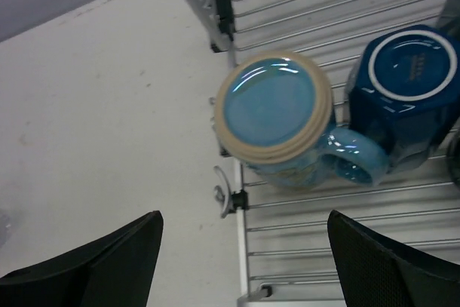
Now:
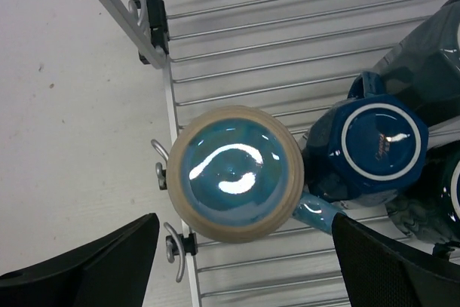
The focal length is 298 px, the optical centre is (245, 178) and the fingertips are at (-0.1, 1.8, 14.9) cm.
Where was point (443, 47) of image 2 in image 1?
out of view
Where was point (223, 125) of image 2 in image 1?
[257, 67]
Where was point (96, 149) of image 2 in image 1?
[176, 132]
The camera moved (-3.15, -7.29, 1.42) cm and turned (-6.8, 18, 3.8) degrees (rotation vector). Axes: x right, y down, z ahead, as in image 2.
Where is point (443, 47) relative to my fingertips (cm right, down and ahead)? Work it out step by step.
Same point in image 1: out of view, so can't triangulate
Estimated depth ≈ 18.0 cm
Right of the camera ≈ 12.2 cm
Down from the camera ≈ -8.1 cm
From the fingertips = (right, down, depth) - fingertips = (12.2, -8.1, 18.0) - (-0.1, 1.8, 14.9) = (12.3, -9.9, 3.1) cm
Between the fingers? no
